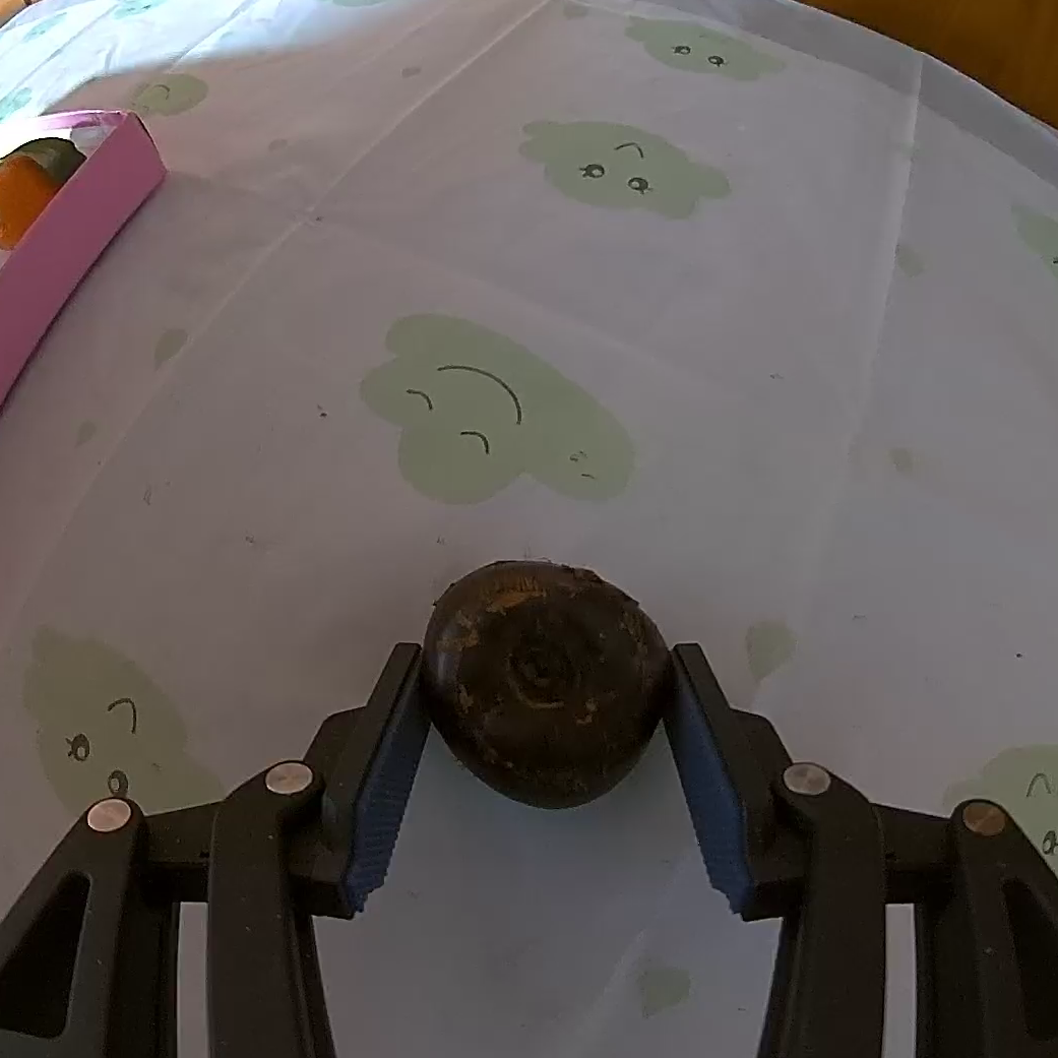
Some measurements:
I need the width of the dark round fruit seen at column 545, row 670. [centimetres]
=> I'd estimate 4.4 cm.
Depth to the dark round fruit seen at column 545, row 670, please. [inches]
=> Close to 4.0 in.
